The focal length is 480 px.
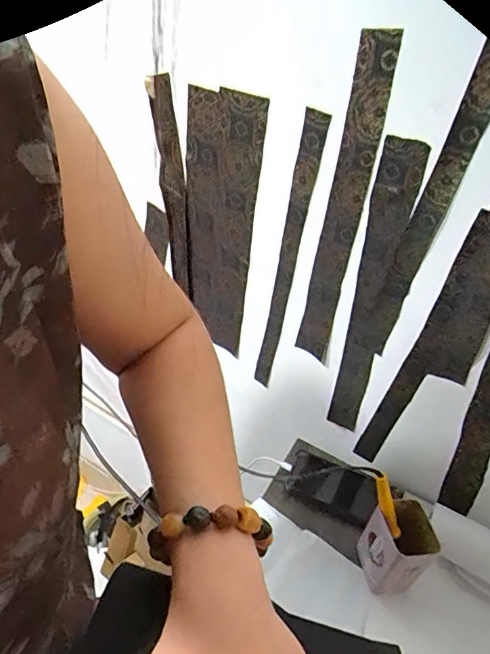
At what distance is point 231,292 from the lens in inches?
28.90

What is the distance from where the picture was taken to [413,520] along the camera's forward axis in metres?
0.603

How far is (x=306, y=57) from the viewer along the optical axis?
50.0 cm

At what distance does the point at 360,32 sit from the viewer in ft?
1.504

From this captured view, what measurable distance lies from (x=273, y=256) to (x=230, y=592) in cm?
47.7

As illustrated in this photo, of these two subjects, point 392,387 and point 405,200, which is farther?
point 392,387

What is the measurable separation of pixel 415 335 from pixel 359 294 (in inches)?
3.48

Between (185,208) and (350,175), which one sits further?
(185,208)

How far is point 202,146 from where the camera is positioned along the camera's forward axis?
62.6 cm

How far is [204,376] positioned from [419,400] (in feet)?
1.265

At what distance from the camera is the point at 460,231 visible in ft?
1.703

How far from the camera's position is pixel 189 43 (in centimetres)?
57.1

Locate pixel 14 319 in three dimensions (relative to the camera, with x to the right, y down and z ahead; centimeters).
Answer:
(-10.1, -0.3, 21.0)

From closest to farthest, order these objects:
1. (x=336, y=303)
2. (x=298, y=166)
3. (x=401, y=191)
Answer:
1. (x=401, y=191)
2. (x=298, y=166)
3. (x=336, y=303)

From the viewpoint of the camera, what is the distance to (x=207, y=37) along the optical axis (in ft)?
1.832

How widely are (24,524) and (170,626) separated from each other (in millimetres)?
100

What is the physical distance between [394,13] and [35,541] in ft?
1.635

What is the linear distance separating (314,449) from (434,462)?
187 millimetres

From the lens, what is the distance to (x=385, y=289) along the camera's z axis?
60.0cm

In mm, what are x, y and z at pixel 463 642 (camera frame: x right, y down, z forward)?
(273, 392, 595)

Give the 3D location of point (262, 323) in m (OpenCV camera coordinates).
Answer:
(0.028, -0.005, 0.741)

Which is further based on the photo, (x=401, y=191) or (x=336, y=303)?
(x=336, y=303)

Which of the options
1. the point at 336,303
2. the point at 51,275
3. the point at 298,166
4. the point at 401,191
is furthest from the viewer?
the point at 336,303
